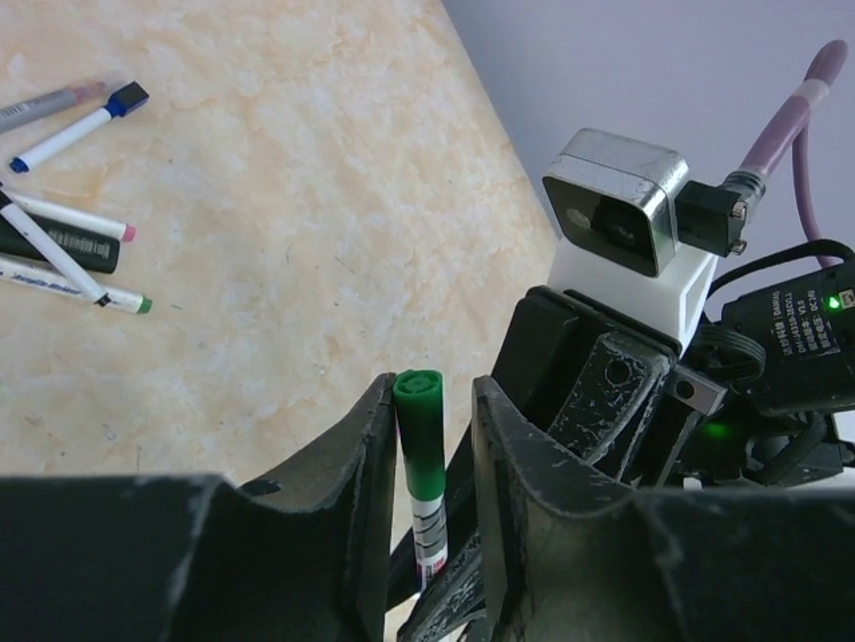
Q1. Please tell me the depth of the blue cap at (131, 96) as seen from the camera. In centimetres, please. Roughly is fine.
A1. 36

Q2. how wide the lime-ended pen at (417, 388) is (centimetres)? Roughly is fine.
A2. 1

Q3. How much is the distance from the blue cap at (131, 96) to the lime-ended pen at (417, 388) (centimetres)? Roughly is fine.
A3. 36

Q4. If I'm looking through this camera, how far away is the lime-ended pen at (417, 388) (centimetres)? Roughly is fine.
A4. 12

